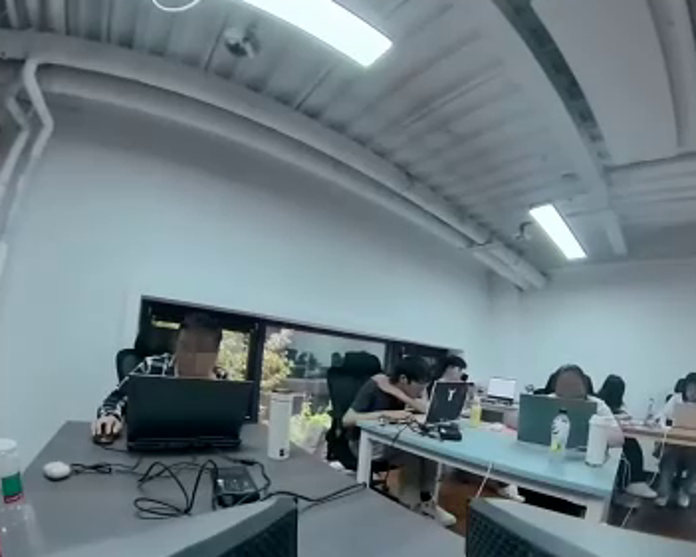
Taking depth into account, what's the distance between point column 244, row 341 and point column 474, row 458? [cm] Approx. 197 cm.
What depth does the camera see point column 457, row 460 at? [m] Approx. 0.94 m.
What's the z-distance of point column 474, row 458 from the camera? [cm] Approx. 87 cm.
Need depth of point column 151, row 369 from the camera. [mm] Approx. 1079 mm.
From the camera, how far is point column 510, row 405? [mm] Approx. 2788 mm.
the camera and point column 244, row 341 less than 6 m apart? Yes.
